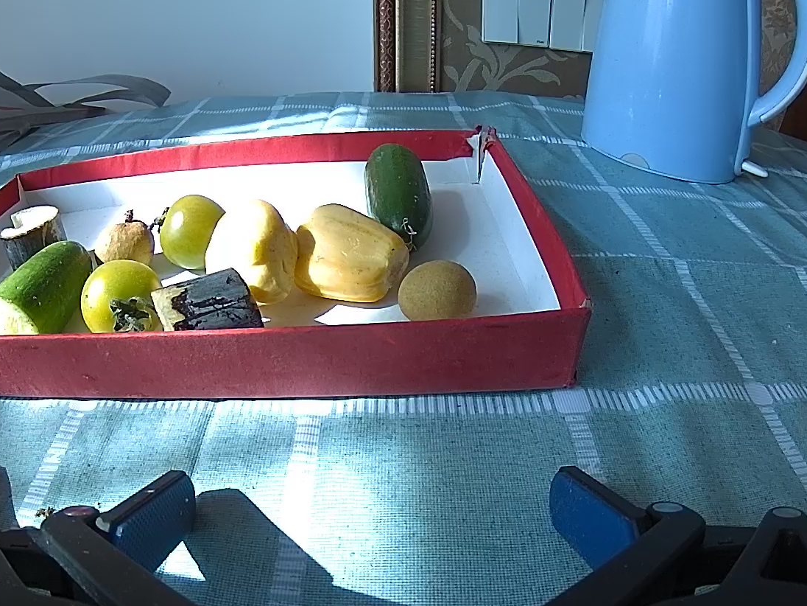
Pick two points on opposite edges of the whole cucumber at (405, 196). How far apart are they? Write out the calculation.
True span ~ 3.1 cm
Edges: (367, 201), (430, 194)
Apparent span = sqrt((430 - 367)**2 + (201 - 194)**2) = 63 px
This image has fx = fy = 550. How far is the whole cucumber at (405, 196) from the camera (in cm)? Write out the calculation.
Depth = focal length * true span / apparent span = 550 * 3.1 / 63 = 27.1 cm
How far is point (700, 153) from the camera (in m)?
0.368
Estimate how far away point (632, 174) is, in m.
0.379
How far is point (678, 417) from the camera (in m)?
0.177
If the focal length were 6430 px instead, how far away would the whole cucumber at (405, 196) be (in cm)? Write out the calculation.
Depth = focal length * true span / apparent span = 6430 * 3.1 / 63 = 316.4 cm
